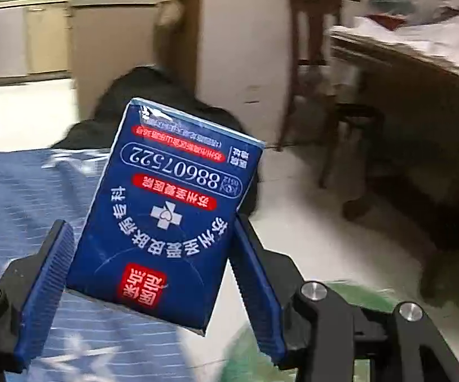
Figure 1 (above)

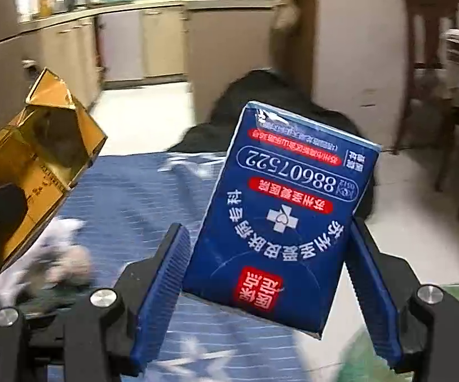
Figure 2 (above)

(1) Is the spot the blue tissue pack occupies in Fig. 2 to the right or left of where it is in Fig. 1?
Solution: right
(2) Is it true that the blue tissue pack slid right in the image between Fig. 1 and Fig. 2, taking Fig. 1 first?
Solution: yes
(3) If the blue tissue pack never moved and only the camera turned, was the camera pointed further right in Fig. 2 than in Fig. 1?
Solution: no
